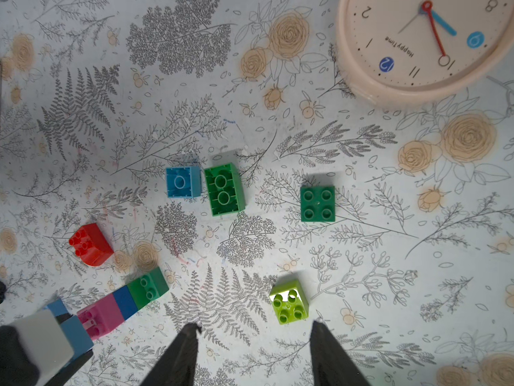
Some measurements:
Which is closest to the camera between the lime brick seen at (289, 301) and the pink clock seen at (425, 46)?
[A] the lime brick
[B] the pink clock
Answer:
B
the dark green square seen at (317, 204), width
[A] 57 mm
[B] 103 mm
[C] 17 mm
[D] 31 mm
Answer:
D
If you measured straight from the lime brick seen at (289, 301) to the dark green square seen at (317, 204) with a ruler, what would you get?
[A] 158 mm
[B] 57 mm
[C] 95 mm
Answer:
C
